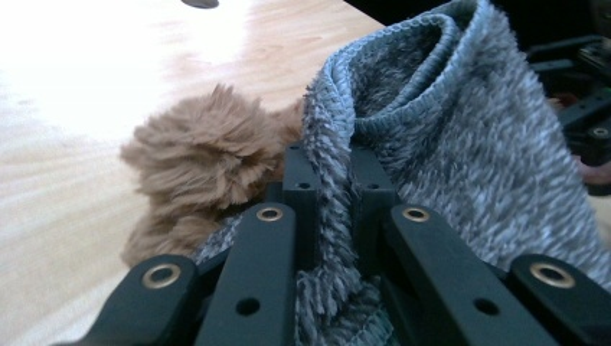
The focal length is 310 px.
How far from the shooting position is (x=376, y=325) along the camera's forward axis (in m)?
0.083

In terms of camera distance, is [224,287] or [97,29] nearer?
[224,287]

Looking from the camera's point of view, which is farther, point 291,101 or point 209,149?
point 291,101

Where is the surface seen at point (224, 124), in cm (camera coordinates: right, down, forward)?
(-4.0, -2.4, 15.4)

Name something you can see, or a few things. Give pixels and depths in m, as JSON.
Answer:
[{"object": "grey garment", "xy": [460, 144], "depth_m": 0.117}, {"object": "plush toy", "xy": [201, 152], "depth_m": 0.148}]

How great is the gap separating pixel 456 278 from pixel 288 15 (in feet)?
1.493

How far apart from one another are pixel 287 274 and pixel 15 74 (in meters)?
0.303

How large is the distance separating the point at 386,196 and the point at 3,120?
0.866 ft

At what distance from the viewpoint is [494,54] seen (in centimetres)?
11.6

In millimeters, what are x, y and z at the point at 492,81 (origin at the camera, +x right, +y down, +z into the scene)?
(70, -34, 116)

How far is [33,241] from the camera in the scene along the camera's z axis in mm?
166

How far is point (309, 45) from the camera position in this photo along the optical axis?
393mm

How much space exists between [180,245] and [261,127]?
0.067m

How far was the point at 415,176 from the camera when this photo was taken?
4.89 inches

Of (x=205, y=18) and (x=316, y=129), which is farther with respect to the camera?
(x=205, y=18)

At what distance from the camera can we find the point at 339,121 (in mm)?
104

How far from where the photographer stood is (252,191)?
0.143 metres

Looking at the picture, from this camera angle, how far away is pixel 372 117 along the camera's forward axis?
0.113 meters
